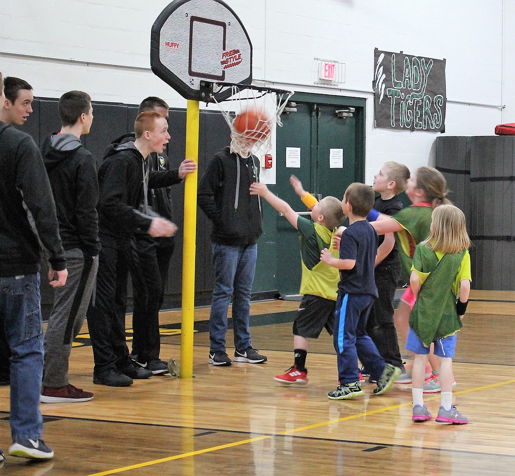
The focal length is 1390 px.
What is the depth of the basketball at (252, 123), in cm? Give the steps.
Endpoints: (233, 125), (270, 125)
Real span: about 26.7 cm
Span in pixels = 270 - 233 = 37 px
Depth = focal length * real span / span in pixels = 1390 * 26.7 / 37 = 1003.1 cm
